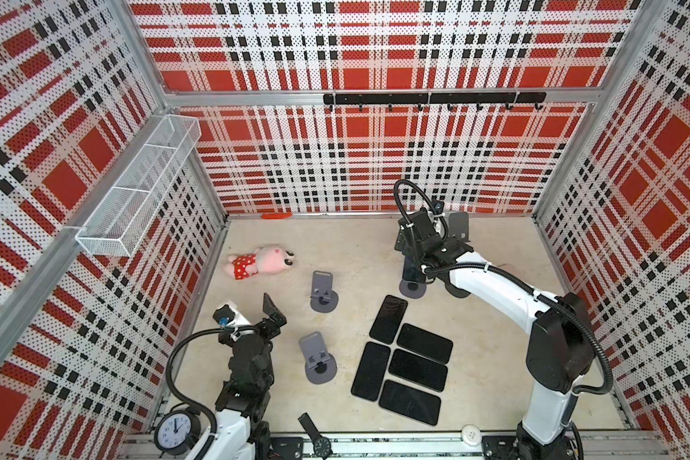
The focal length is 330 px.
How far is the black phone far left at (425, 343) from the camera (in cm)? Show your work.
Endpoints: (399, 333), (451, 353)
Real size ≈ 15.2 cm
Size in the image = sqrt((451 - 399)^2 + (353 - 333)^2) = 56 px
Distance from the camera = focal length * real size / size in the image = 330 * 15.2 / 56 = 89.6 cm
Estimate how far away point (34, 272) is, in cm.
56.1
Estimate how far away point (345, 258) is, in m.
1.124
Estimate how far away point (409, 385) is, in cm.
84.5
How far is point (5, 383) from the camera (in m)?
0.524
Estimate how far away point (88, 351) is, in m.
0.679
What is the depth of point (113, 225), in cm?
69.6
